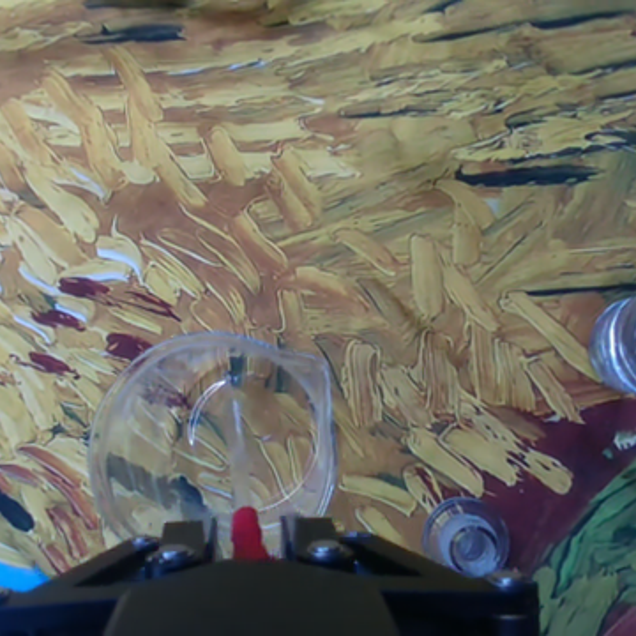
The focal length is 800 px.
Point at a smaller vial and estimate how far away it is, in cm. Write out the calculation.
Pixel: (463, 530)
Edges: (430, 516), (506, 556)
Apparent span = √((506 − 430)² + (556 − 516)²) = 86 px
Real span ≈ 3.8 cm
Distance = focal length × real span / apparent span = 800 × 3.8 / 86 = 35.3 cm
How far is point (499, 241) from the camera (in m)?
0.38
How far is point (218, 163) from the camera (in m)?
0.39
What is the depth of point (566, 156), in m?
0.38
